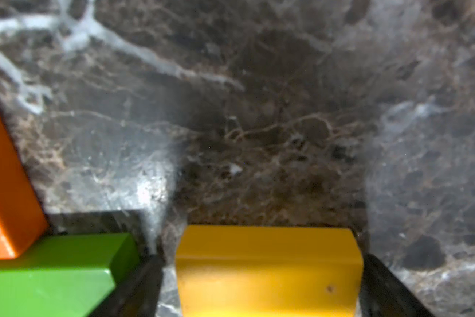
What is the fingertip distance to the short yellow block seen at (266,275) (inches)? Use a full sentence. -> The separation between the fingertips and the short yellow block seen at (266,275) measures 0.7 inches.
